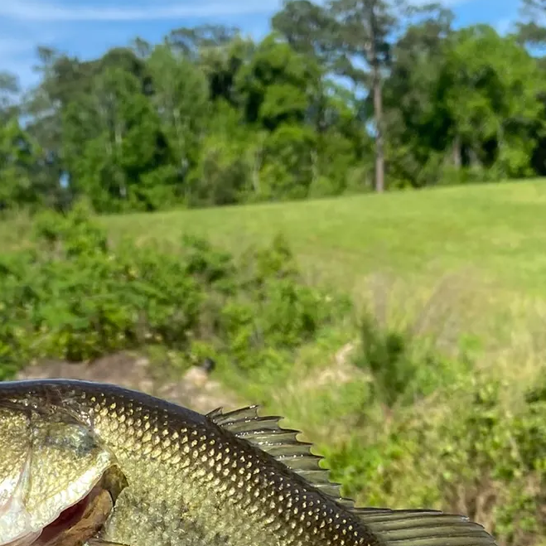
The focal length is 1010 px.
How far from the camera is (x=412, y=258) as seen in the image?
27.7m

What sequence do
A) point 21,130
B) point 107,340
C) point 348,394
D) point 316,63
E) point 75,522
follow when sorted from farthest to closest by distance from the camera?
point 316,63
point 21,130
point 107,340
point 348,394
point 75,522

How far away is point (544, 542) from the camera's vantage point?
734 cm

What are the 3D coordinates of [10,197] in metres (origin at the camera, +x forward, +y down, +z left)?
(54.33, -4.07, 14.09)

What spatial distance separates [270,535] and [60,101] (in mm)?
67555

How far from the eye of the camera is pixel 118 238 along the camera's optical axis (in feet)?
84.7

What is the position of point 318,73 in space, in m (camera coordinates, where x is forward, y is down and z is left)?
(67.71, -12.50, -2.72)

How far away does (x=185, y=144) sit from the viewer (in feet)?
202

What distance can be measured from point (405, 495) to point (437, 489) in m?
0.41

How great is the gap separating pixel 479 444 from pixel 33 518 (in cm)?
640

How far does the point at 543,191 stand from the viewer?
135 ft

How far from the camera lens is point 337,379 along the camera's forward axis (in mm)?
12175

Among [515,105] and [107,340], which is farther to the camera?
[515,105]

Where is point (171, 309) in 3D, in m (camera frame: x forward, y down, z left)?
(16.62, 0.59, 1.67)

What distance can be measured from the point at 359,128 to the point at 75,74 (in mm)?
19222

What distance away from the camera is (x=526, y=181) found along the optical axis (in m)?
43.6

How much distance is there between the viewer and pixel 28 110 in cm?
6499

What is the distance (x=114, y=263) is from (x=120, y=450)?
16.7 m

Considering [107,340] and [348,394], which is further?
[107,340]

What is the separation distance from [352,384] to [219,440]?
907 cm

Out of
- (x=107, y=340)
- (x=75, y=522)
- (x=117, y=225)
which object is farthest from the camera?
(x=117, y=225)

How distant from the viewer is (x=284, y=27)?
73584mm

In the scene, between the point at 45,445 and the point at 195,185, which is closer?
the point at 45,445
